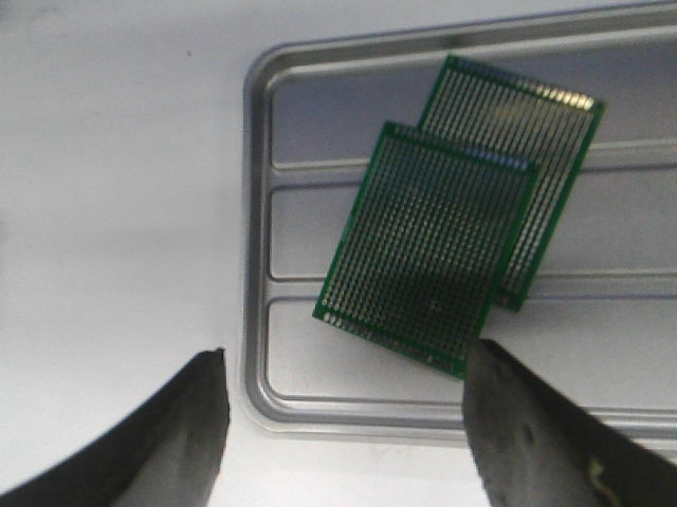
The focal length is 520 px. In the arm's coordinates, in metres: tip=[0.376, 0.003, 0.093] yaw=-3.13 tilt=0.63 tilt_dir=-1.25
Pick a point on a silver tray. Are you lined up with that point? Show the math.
Silver tray: at (596, 324)
Where the gripper would land, going straight down: (390, 376)
Offset right in the picture ≈ 0.070 m
Offset up in the picture ≈ 0.015 m
Picture right, in the arm's axes = (cos(yaw), sin(yaw)) = (cos(-3.13), sin(-3.13)) = (-1.000, -0.012)
Picture up, in the arm's axes = (-sin(yaw), cos(yaw)) = (0.012, -1.000)
Move = offset right * picture right + offset up * picture up = 0.070 * (-1.000, -0.012) + 0.015 * (0.012, -1.000) = (-0.070, -0.016) m
New position = tip + move = (0.376, 0.003) + (-0.070, -0.016) = (0.306, -0.013) m
Length of the move = sqrt((-0.070)^2 + (-0.016)^2) = 0.072 m
Lined up (within 0.02 m)? 0.072 >= 0.02, so no
